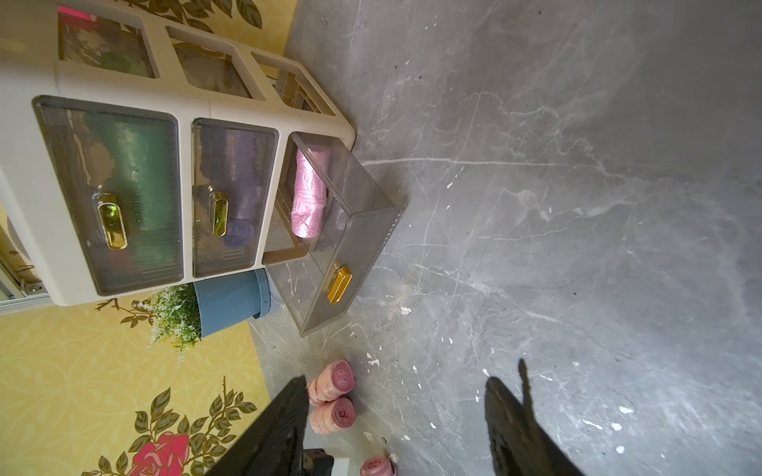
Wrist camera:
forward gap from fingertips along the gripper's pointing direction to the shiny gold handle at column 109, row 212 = 0.13 m
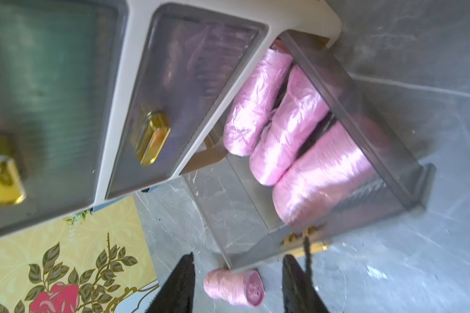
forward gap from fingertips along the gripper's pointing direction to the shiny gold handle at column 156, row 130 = 0.07 m
